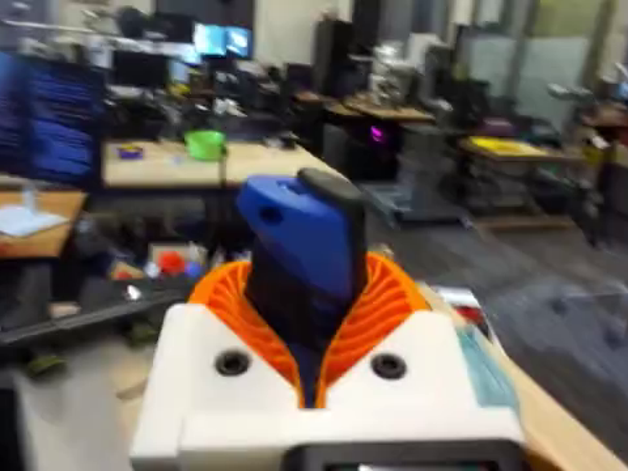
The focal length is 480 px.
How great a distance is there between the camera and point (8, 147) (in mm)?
1364

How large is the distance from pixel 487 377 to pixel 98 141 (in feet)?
3.902

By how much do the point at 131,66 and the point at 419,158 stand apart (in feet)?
8.387

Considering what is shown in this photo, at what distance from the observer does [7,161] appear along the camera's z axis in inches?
54.27

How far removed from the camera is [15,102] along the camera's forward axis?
1.318m

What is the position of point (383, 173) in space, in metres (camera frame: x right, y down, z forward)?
(0.669, -0.599, 4.622)

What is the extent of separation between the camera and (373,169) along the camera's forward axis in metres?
4.602

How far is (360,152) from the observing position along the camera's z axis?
4549 mm

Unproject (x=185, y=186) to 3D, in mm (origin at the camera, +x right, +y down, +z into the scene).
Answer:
(-531, -203, 1948)

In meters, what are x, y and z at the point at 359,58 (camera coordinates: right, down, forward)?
(0.465, -1.845, 4.967)

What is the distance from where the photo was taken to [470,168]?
4402 mm

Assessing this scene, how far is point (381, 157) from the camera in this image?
456.8 centimetres

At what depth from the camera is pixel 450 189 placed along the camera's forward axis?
173.65 inches

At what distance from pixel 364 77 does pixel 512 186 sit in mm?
1855

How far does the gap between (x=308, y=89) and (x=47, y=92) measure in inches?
155.55

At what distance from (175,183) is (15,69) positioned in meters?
0.741

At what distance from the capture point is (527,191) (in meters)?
4.428
